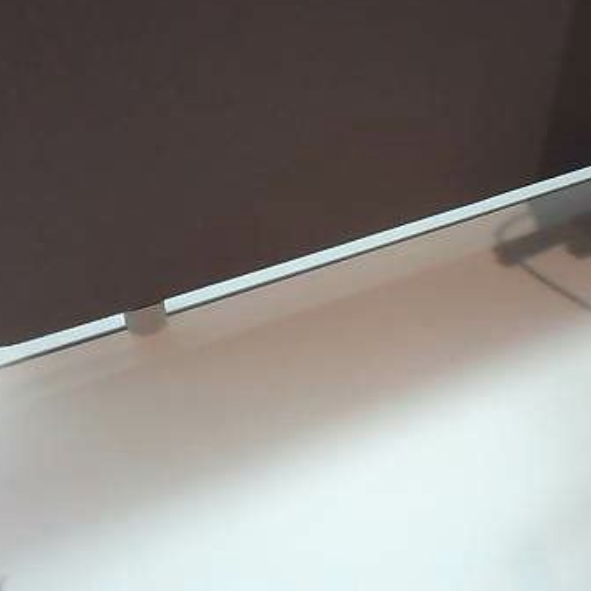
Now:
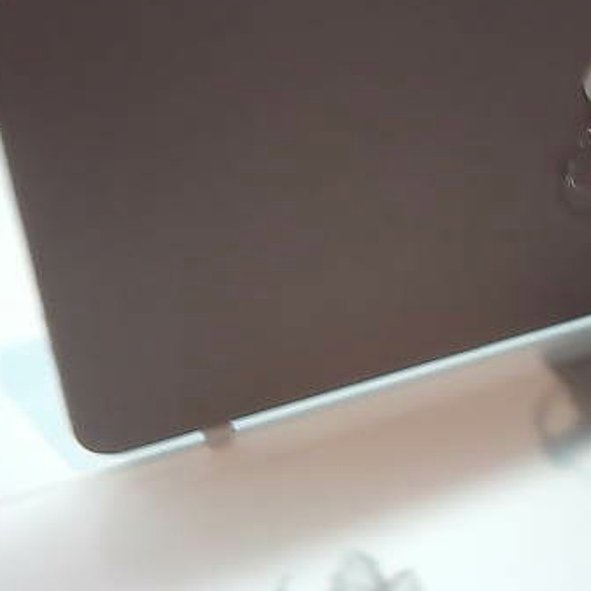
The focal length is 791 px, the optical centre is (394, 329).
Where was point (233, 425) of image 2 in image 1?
[165, 306]
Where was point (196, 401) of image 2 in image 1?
[105, 273]
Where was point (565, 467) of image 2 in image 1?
[587, 347]
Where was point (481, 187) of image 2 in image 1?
out of view
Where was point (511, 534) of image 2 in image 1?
[527, 433]
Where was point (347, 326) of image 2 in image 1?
[305, 170]
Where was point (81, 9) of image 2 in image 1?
out of view
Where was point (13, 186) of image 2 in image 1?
out of view
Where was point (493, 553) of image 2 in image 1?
[507, 458]
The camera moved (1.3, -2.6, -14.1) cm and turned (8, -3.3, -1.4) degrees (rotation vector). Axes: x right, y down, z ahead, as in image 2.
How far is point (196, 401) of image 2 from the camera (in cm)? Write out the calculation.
In image 1: (105, 273)
Lens distortion: small
Without the rotation = (105, 273) rotated by (-8, 3.3, 1.4) degrees = (156, 377)
Shift in x = 156 - 196 = -40 px
Pixels from centre = 156 - 394 = -238 px
Depth = (focal length * move right - pixels from centre * move ahead) / shift = (791 * 1.3 - (-238) * (-14.1)) / (-40) = (1028.3 - 3355.8) / (-40) = -2327.5 / (-40) = 58.2 cm
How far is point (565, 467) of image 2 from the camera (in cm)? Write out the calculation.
In image 1: (587, 347)
Lens distortion: small
Without the rotation = (587, 347) rotated by (-8, 3.3, 1.4) degrees = (637, 465)
Shift in x = 637 - 565 = 72 px
Pixels from centre = 637 - 394 = 243 px
Depth = (focal length * move right - pixels from centre * move ahead) / shift = (791 * 1.3 - 243 * (-14.1)) / 72 = (1028.3 - (-3426.3)) / 72 = 4454.6 / 72 = 61.9 cm
